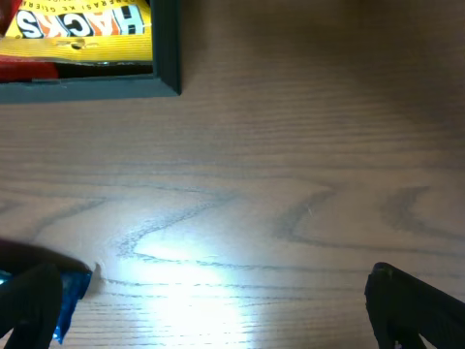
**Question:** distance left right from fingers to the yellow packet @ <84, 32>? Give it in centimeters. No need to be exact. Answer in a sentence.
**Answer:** Seen from the wrist camera, the yellow packet @ <84, 32> is offset from the fingertips by 9 cm left.

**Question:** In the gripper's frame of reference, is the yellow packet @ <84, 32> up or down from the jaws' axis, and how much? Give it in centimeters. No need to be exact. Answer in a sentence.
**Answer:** The up/down offset of the yellow packet @ <84, 32> from the tool axis, in the gripper's frame, is 7 cm up.

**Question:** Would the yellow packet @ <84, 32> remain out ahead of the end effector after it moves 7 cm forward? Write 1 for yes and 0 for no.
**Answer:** 1

